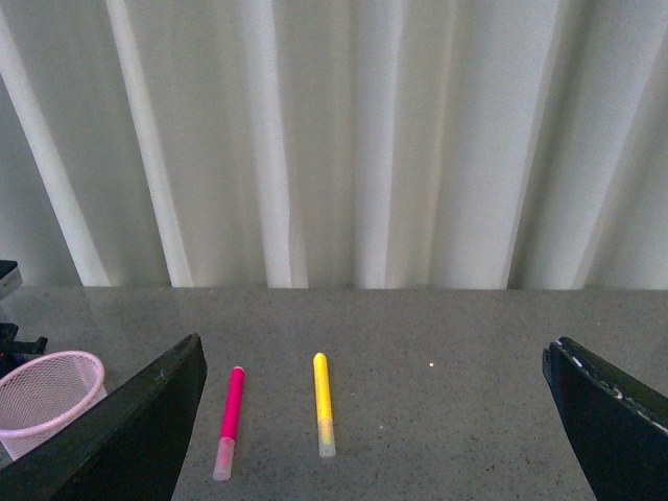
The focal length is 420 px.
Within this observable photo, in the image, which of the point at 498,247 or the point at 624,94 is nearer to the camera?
the point at 624,94

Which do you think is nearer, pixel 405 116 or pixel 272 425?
pixel 272 425

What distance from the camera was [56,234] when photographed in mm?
651

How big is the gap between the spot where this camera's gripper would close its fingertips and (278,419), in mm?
371

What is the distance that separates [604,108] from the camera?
51.2 centimetres

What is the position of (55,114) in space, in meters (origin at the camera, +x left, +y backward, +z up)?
(0.353, -0.521, 0.179)

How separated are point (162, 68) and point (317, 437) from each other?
17.97 inches

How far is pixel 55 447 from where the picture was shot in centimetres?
6.4

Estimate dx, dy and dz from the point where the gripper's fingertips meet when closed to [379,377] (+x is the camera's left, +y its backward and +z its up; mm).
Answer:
(-45, -384, -120)

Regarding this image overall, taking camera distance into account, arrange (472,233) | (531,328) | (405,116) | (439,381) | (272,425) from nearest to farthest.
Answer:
(272,425) → (439,381) → (405,116) → (531,328) → (472,233)

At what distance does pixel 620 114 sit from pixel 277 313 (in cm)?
51.2

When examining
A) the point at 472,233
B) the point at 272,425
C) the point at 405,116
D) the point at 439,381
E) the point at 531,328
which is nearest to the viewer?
the point at 272,425

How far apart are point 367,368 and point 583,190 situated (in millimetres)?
385

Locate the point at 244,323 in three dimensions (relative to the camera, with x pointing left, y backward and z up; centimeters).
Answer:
(12.5, -57.8, -9.4)

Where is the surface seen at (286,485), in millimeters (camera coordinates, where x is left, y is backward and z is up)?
(43, -370, -207)

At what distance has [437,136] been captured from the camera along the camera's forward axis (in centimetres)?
55.6

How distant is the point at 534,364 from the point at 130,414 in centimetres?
52.1

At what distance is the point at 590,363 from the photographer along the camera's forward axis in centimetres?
8.5

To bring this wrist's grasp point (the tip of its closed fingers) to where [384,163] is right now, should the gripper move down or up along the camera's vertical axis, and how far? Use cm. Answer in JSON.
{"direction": "up", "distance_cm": 14.5}

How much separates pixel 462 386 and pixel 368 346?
4.88 inches

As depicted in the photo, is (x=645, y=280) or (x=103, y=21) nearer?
(x=103, y=21)

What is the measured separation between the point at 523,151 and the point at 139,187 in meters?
0.55

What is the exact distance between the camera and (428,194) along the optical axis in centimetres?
60.2

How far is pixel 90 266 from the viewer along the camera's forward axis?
2.108 ft

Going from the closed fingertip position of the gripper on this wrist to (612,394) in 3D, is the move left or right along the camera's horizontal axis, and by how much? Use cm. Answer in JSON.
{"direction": "right", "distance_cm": 4.5}

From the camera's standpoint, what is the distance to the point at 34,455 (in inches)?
2.46

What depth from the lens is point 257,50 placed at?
1.603 ft
